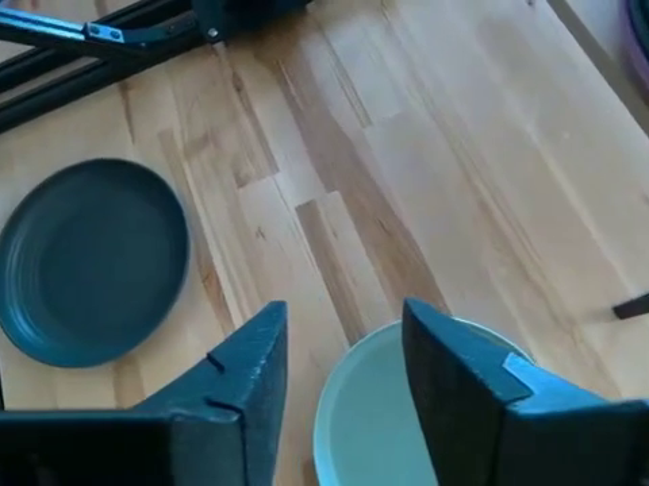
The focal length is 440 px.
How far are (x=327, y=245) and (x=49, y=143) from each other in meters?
0.33

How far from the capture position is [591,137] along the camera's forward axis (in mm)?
397

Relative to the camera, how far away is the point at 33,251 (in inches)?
16.35

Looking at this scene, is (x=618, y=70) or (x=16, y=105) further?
(x=16, y=105)

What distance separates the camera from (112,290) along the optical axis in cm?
40.2

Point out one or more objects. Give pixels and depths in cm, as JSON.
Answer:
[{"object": "plate", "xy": [398, 404], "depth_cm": 35.2}]

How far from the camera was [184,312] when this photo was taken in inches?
15.53

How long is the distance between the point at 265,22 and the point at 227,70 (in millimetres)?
63

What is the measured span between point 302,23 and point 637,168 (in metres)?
0.35

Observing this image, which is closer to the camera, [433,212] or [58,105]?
[433,212]

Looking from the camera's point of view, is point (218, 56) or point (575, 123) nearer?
point (575, 123)

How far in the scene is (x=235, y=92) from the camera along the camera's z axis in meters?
0.45

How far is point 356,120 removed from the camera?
42.9 cm

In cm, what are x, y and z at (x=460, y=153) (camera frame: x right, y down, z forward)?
(12.4, -8.2, 40.7)

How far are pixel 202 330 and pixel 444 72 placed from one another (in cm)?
33.6

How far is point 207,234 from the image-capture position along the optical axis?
413 millimetres

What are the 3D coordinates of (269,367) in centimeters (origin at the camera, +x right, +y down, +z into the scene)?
(-0.9, 2.1, 7.3)

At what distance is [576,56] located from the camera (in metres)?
0.42
